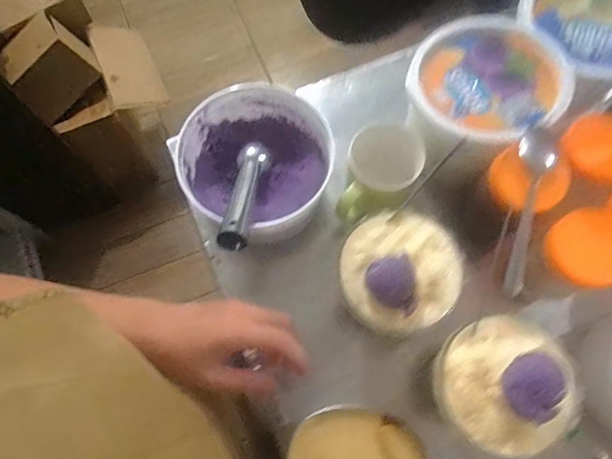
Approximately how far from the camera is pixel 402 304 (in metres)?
0.42

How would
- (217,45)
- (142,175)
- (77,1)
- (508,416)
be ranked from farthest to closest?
1. (217,45)
2. (142,175)
3. (77,1)
4. (508,416)

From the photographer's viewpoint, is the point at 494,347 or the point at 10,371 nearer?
the point at 10,371

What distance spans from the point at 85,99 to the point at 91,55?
0.11 m

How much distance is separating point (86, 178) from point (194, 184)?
95.1 centimetres

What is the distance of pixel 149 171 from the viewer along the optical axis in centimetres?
143.4

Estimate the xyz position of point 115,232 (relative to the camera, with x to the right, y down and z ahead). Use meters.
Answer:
(-0.622, 0.010, 1.485)

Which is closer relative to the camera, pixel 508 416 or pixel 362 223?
pixel 508 416

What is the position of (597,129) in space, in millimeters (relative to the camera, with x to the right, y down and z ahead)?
(294, -101, 459)

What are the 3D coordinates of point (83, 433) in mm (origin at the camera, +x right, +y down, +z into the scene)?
(-109, 100, 223)

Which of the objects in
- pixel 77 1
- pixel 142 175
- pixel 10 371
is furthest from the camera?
pixel 142 175

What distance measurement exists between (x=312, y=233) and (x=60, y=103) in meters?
0.91

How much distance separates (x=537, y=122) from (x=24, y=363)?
19.44 inches

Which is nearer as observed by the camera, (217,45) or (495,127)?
(495,127)

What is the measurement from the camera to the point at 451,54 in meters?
0.53

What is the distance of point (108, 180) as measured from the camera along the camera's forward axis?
1379 millimetres

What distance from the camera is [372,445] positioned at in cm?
46.8

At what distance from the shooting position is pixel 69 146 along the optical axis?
1.23 meters

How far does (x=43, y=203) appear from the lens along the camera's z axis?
1.32m

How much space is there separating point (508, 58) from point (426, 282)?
0.29 m

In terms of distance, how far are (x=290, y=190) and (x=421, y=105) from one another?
176 millimetres

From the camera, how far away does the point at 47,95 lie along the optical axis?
1.14 metres

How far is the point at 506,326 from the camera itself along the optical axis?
16.92 inches
